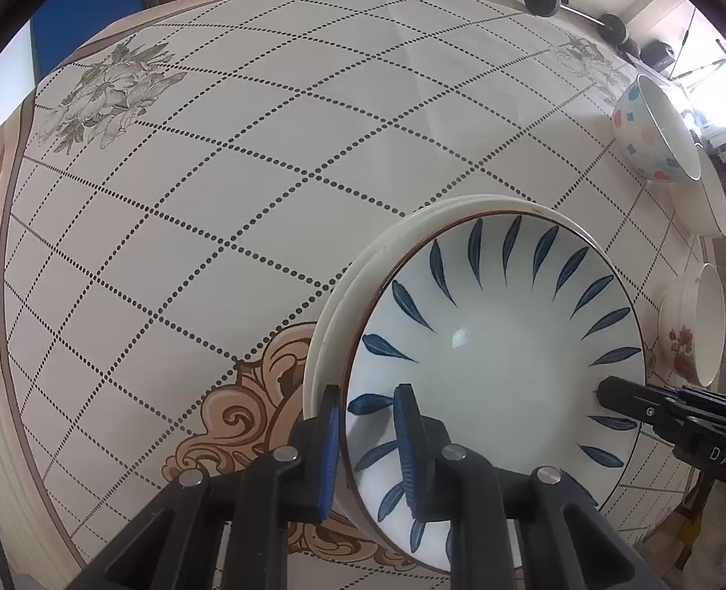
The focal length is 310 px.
Input: Quick one: depth of pixel (293, 268)?
Output: 170 millimetres
Input: Work out how far pixel (293, 268) is from pixel (313, 305).
Output: 24 millimetres
Input: From the viewpoint of this shot, is pixel (313, 305) under 360 millimetres away?
Output: yes
